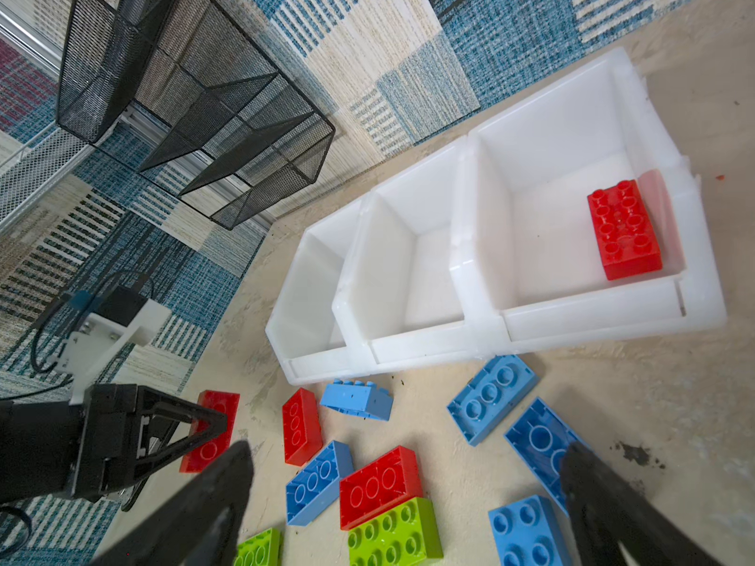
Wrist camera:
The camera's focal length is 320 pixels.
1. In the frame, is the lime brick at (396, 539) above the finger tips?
no
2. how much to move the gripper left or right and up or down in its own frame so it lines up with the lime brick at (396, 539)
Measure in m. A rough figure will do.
0.01 left, then 0.15 down
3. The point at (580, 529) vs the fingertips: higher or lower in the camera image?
lower
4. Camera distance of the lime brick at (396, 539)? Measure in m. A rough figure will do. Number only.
0.21
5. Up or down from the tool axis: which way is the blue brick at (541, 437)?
down
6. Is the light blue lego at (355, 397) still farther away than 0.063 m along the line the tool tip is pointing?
yes
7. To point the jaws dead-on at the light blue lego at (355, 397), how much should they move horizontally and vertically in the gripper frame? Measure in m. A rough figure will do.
0.04 left, then 0.13 down
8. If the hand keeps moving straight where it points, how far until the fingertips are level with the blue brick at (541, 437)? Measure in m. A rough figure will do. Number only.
0.07
